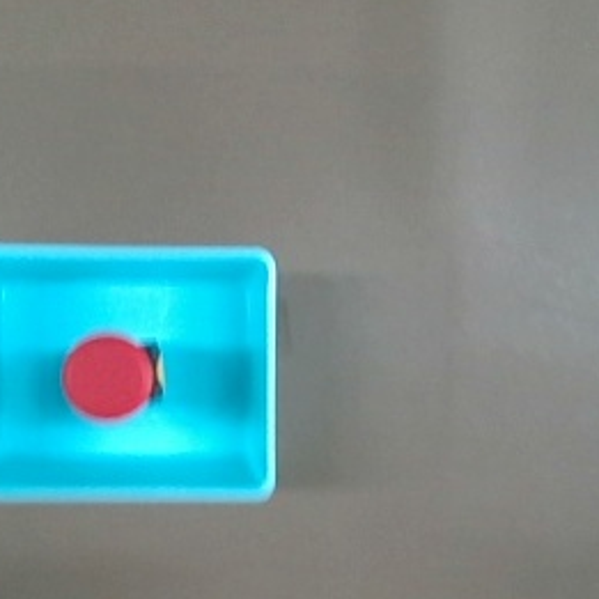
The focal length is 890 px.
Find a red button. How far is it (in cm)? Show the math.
Position in the image: (109, 379)
Edge pixels: (63, 377), (154, 377)
Size in the image = 154 - 63 = 91 px
Actual size ≈ 3.9 cm
Depth = focal length · actual size / size in the image = 890 · 3.9 / 91 = 38.1 cm
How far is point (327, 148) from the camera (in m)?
0.45
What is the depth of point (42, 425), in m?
0.45
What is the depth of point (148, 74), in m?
0.45
